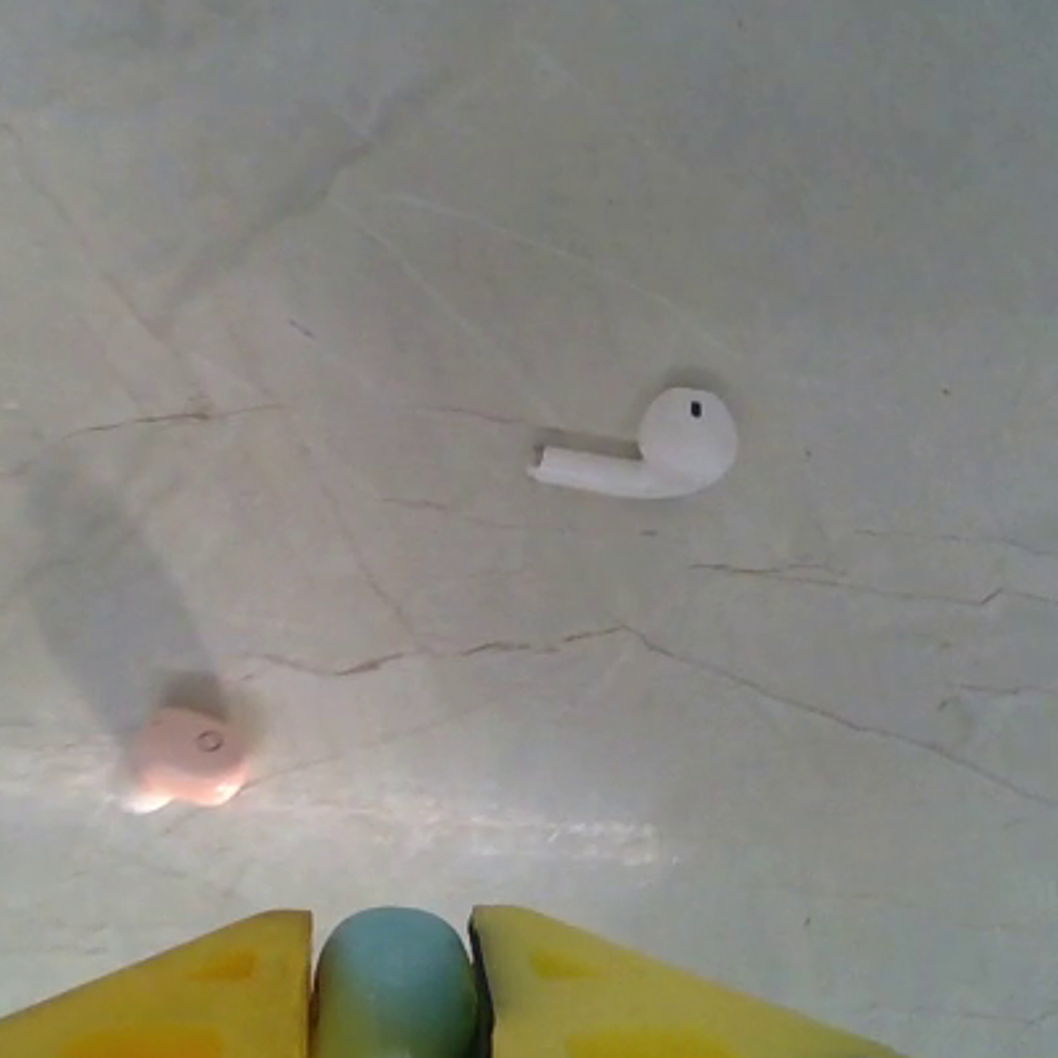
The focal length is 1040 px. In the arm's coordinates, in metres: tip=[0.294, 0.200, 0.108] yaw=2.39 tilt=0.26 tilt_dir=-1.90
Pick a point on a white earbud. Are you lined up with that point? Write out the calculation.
White earbud: at (684, 452)
Where the gripper would land: (391, 964)
Gap right in the picture ≈ 0.038 m
Gap up in the picture ≈ 0.037 m
Picture right, in the arm's axes = (cos(yaw), sin(yaw)) = (cos(2.39), sin(2.39)) = (-0.731, 0.683)
Picture up, in the arm's axes = (-sin(yaw), cos(yaw)) = (-0.683, -0.731)
Move = gap right × picture right + gap up × picture up = 0.038 × (-0.731, 0.683) + 0.037 × (-0.683, -0.731) = (-0.053, -0.001) m
Target = tip + move = (0.294, 0.200) + (-0.053, -0.001) = (0.241, 0.199) m
Distance to move = √((-0.053)² + (-0.001)²) = 0.053 m
Lined up (within 0.02 m)? 0.053 ≥ 0.02, so no
